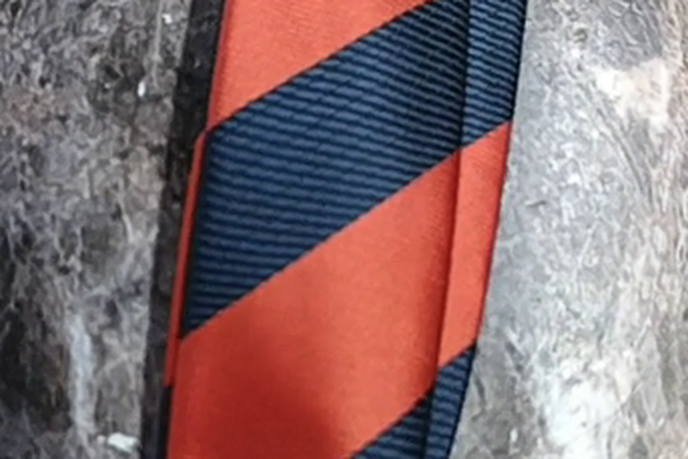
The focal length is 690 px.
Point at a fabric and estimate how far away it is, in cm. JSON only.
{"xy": [341, 219], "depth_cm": 8.2}
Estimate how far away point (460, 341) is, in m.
0.09
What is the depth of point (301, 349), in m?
0.08
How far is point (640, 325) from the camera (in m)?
0.09
